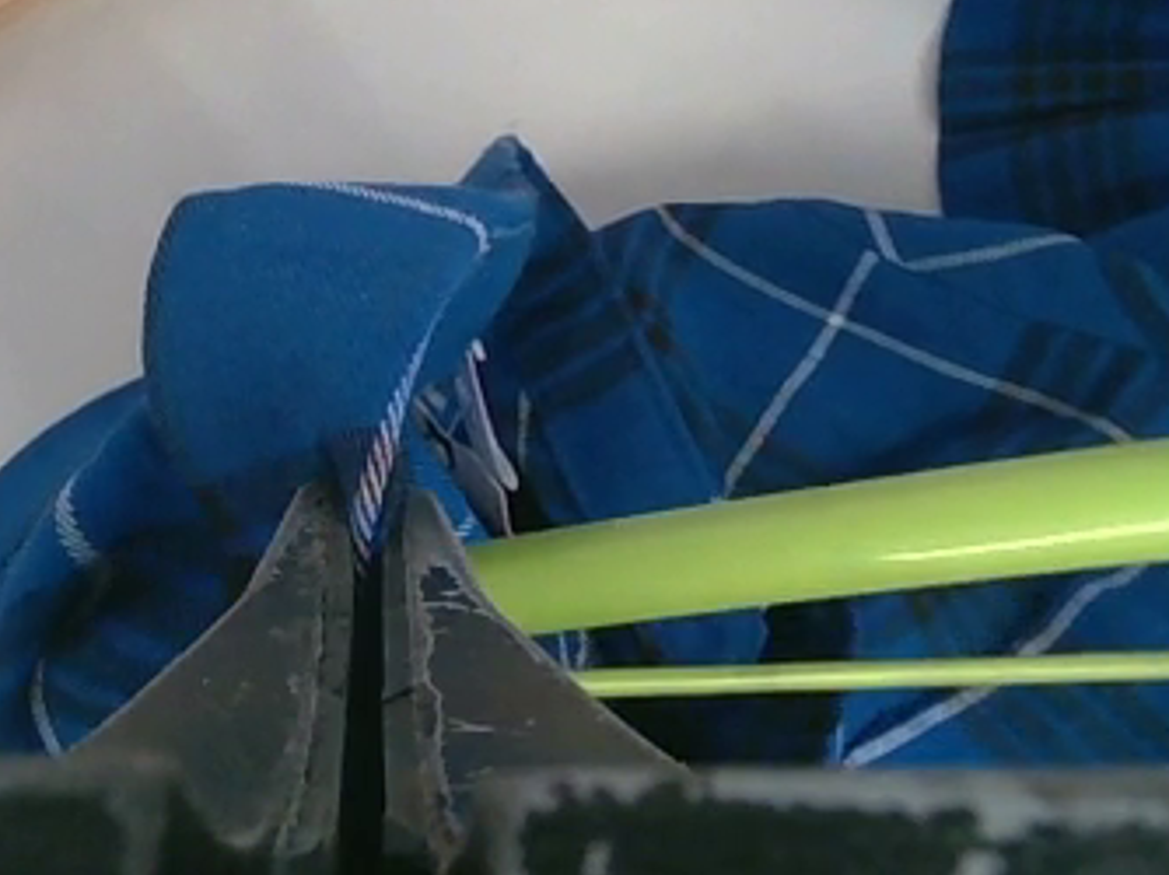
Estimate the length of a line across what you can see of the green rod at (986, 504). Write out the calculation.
Real size ≈ 1.2 cm
Edge pixels: (982, 462), (995, 580)
Size in pixels = √((995 − 982)² + (580 − 462)²) = 119 px
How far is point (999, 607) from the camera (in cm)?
32.4
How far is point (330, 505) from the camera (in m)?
0.13
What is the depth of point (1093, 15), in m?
0.43
